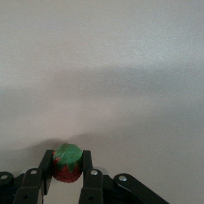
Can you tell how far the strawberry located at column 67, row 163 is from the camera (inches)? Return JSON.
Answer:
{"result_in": 5.4}
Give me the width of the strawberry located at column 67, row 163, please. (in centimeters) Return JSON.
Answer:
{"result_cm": 2.6}
